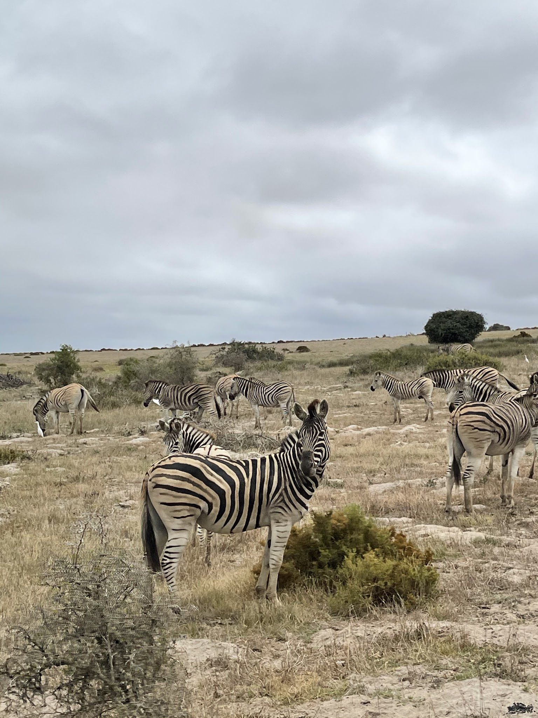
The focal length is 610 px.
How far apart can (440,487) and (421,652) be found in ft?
25.5

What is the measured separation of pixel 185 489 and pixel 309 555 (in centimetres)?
199

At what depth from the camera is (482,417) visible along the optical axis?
10.6m

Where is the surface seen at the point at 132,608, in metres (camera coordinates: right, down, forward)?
(-0.96, 1.75, 4.33)

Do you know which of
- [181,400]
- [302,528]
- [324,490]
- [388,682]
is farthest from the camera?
[181,400]

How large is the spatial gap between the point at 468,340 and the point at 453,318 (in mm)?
3124

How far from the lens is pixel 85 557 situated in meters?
6.98

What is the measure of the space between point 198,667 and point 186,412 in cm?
2073

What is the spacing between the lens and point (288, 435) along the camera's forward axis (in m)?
7.38

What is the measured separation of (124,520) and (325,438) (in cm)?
533

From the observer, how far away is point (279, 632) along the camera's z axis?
595 centimetres

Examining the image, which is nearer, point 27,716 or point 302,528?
point 27,716

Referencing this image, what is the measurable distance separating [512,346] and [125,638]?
50.3 meters

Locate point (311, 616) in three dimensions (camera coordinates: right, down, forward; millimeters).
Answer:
(439, 2660, 6344)

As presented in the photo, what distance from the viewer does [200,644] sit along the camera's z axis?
5.78 meters

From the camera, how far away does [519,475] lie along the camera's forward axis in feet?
43.8

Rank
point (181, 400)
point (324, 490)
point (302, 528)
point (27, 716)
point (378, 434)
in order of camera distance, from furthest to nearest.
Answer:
point (181, 400) → point (378, 434) → point (324, 490) → point (302, 528) → point (27, 716)

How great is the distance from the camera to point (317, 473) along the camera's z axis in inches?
278

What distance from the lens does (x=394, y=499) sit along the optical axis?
11.4 m

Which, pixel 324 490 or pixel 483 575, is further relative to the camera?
pixel 324 490

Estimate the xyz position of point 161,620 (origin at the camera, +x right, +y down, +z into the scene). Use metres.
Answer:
(-0.73, 1.77, 4.18)

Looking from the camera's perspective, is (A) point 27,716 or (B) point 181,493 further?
(B) point 181,493

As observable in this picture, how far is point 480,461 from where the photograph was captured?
10633mm
